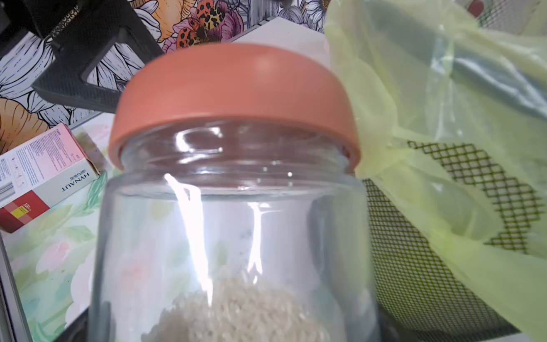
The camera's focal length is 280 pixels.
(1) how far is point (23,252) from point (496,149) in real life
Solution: 452 mm.
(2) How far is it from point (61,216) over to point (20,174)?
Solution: 76 mm.
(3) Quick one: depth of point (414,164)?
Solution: 124 mm.
